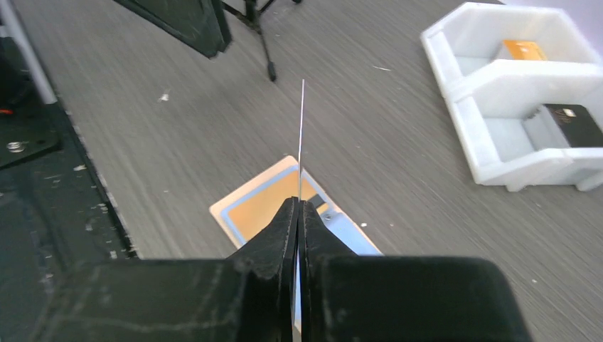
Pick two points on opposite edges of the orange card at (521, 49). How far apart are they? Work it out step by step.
Actual size ≈ 5.2 cm
Edges: (507, 49), (543, 51)
Size in pixels = √((543 − 507)² + (51 − 49)²) = 36 px
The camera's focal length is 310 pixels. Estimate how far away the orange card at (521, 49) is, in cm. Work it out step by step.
Depth = focal length × actual size ÷ size in pixels = 310 × 5.2 ÷ 36 = 44.8 cm
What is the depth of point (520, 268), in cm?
30.3
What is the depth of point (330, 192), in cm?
32.6
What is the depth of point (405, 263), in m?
0.034
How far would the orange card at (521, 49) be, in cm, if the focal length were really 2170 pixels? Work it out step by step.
Depth = focal length × actual size ÷ size in pixels = 2170 × 5.2 ÷ 36 = 313.4 cm
